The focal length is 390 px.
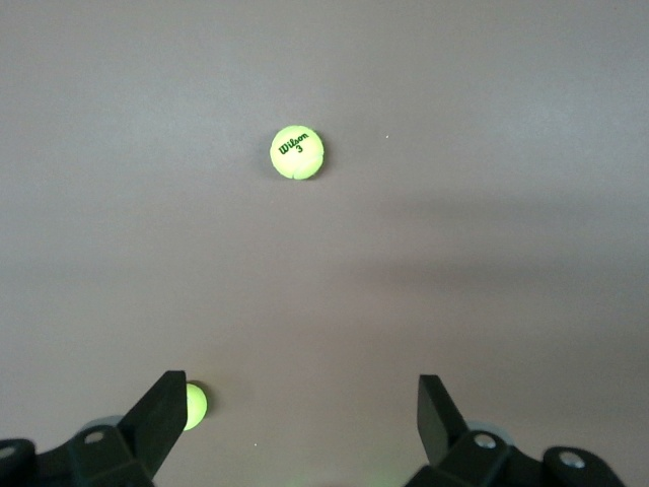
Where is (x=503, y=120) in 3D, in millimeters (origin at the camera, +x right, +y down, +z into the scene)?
(237, -172, 527)

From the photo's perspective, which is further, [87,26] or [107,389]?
[107,389]

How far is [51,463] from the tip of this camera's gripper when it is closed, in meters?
0.088

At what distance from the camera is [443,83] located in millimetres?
520

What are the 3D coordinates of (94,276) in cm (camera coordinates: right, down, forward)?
(-35.5, 4.4, 59.5)

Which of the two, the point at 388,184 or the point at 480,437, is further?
the point at 388,184

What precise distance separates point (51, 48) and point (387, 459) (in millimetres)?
788

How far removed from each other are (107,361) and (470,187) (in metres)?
0.617

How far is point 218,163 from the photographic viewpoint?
0.552 m

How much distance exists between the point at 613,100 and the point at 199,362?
70.1cm

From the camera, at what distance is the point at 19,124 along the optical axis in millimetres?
550

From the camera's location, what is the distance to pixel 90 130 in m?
0.548

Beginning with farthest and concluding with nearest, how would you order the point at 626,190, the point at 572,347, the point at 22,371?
1. the point at 22,371
2. the point at 572,347
3. the point at 626,190

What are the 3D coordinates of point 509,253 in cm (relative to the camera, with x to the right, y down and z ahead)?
(26.3, 0.8, 56.6)

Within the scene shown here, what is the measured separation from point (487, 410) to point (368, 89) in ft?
1.703

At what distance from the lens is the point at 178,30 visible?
1.695ft

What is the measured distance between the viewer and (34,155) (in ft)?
1.832

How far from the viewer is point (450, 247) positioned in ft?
1.860

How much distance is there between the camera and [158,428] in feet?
0.420

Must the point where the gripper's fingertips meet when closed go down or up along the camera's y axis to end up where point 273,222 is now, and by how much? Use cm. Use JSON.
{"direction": "up", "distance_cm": 9.8}

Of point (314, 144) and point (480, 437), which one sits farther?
point (314, 144)

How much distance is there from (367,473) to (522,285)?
39.7 centimetres

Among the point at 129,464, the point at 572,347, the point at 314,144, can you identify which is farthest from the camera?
the point at 572,347

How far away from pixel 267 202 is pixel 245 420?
0.359 metres

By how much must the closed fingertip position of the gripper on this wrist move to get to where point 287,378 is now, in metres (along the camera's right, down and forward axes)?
(-0.053, 0.145, 0.456)

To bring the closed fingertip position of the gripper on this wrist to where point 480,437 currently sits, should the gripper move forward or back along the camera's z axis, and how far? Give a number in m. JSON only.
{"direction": "back", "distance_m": 0.062}

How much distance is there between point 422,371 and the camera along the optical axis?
610 mm
